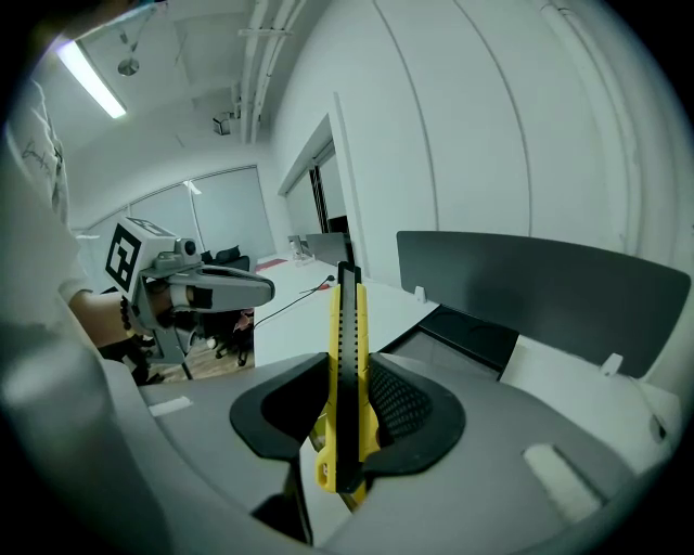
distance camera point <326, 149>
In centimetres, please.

123.6 cm

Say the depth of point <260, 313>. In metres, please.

0.708 m

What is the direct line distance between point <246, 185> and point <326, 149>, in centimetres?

196.4 cm

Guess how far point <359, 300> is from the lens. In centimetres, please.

12.6 cm

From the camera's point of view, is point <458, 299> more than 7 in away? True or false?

true

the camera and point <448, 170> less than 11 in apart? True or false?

false

